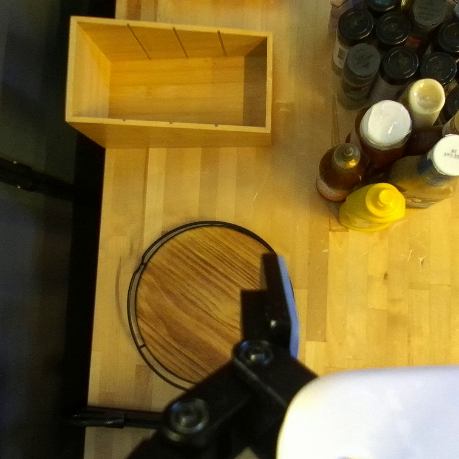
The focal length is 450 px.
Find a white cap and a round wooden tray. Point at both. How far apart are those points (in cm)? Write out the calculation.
White cap: pixel (387, 120), depth ≈ 51.1 cm
Round wooden tray: pixel (200, 265), depth ≈ 65.4 cm
Offset across the image ≈ 28.3 cm
Depth offset = 65.4 − 51.1 = 14.3 cm
Distance = √(offset across the image² + depth offset²) = √(28.3² + 14.3²) = 31.7 cm
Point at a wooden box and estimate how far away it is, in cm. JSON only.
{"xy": [169, 85], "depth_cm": 70.1}
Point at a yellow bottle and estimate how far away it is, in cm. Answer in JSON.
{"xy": [373, 208], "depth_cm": 51.7}
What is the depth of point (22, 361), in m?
0.76
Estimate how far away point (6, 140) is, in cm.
73.2
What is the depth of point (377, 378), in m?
0.08
